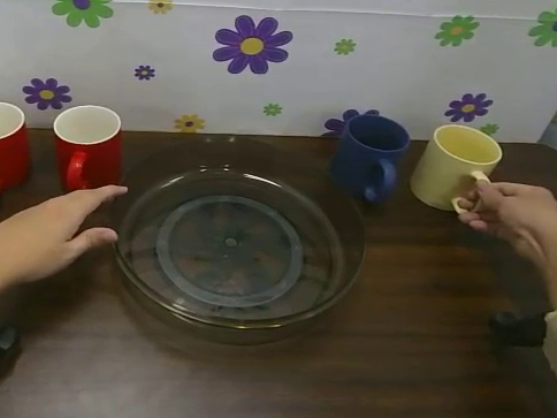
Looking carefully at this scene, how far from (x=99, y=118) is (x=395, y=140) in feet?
1.192

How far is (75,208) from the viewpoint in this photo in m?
0.495

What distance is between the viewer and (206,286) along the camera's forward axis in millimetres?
584

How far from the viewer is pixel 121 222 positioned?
609mm

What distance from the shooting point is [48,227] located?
1.540ft

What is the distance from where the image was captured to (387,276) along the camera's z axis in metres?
0.647

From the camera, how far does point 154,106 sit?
0.712 meters

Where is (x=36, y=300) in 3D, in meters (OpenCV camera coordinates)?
(-0.245, 0.104, 0.536)

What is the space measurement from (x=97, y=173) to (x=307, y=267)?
265mm

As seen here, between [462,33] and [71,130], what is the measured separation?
501 millimetres

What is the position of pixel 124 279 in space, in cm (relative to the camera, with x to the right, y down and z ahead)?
(-16.4, 8.3, 57.3)

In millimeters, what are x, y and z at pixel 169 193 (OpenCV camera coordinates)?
(-128, -19, 619)

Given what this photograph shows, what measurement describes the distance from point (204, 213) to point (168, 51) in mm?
231

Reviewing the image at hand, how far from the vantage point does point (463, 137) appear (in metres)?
0.697

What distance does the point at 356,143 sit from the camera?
2.195ft

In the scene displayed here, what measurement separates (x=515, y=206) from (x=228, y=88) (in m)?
0.368

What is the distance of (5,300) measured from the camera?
533 mm
